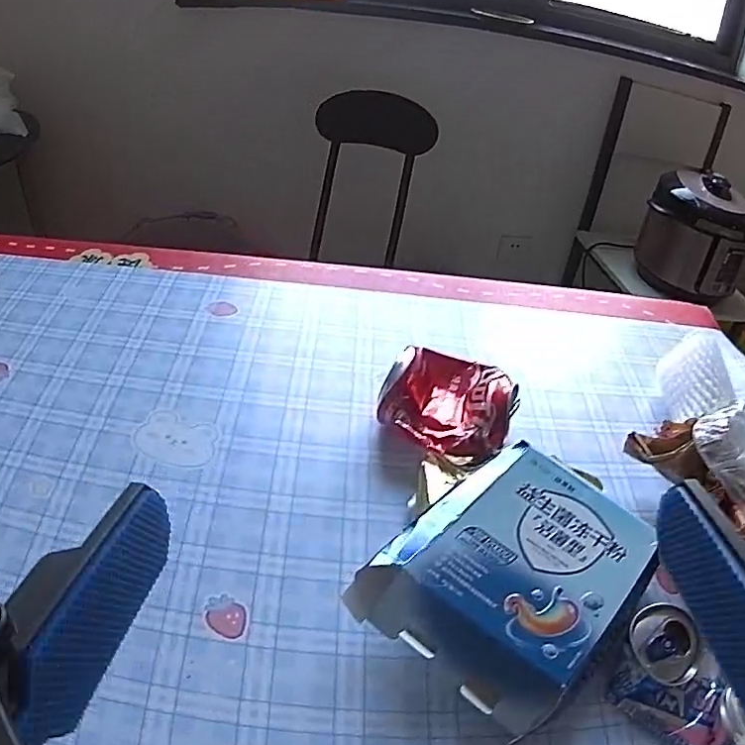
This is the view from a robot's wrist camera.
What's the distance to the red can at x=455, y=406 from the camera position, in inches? 18.1 inches, roughly.
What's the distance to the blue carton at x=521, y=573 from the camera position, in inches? 12.8 inches, roughly.
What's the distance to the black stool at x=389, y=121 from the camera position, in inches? 45.4 inches, roughly.
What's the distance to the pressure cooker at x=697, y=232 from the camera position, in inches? 48.6 inches, roughly.
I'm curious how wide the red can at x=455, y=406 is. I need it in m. I'd put it at 0.095 metres.
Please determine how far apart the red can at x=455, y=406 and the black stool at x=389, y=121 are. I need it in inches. Just about 32.8 inches.
